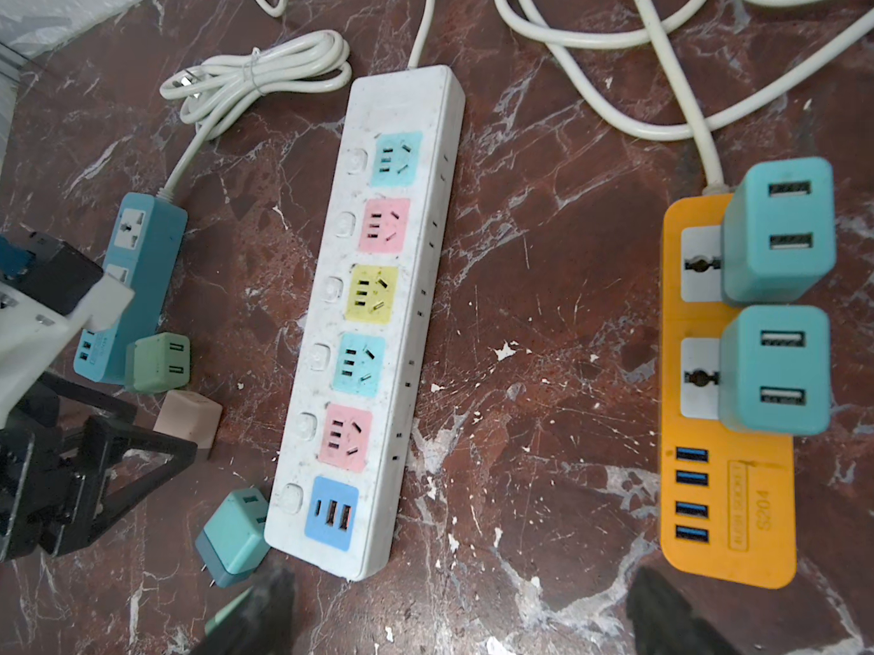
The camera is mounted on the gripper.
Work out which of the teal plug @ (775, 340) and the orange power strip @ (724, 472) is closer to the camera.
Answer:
the teal plug
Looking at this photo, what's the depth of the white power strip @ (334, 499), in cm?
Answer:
25.8 centimetres
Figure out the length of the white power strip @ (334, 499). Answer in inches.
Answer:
11.8 inches
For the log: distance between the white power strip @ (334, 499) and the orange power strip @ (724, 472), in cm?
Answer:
20.5 centimetres
